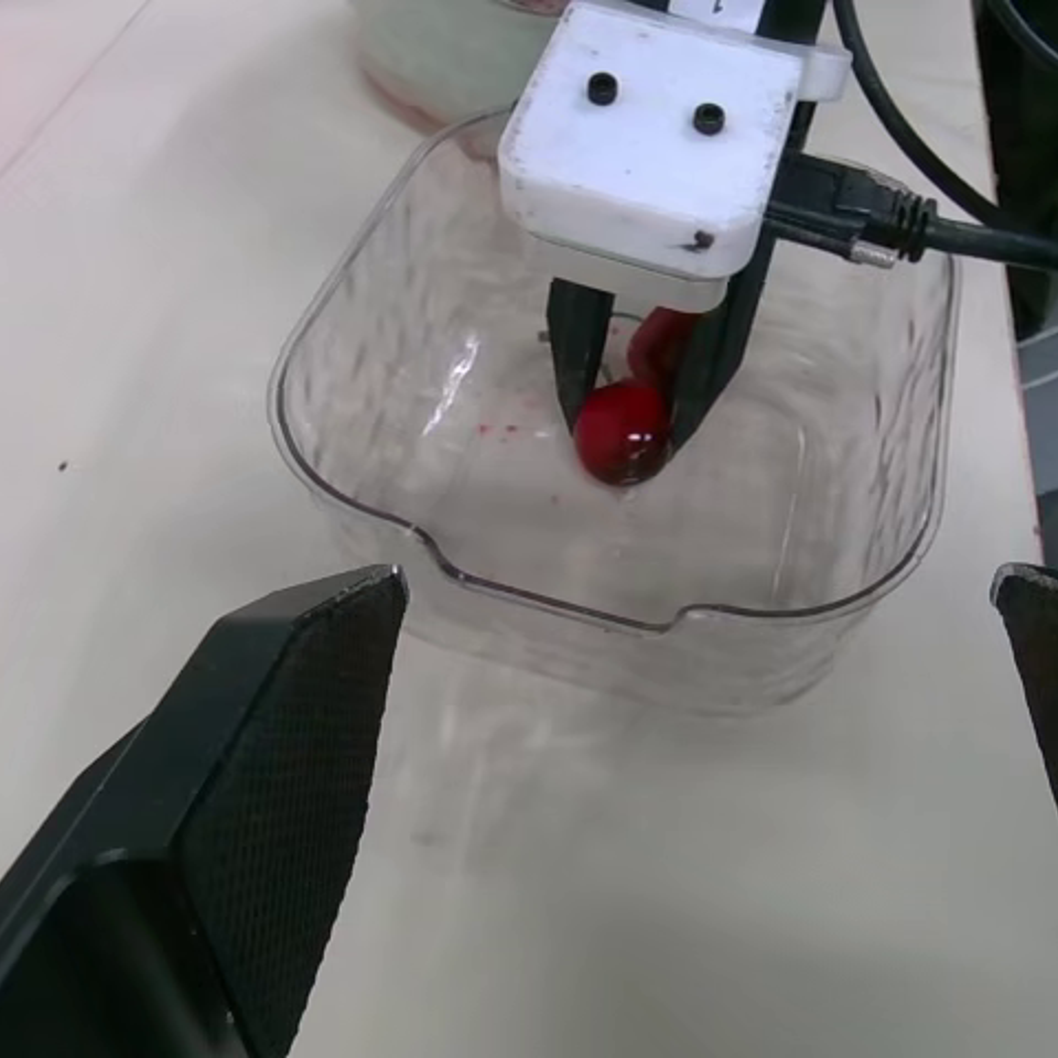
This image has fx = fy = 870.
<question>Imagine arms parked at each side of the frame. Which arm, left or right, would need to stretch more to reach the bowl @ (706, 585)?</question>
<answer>left</answer>
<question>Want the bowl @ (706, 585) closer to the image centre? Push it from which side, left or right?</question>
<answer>right</answer>
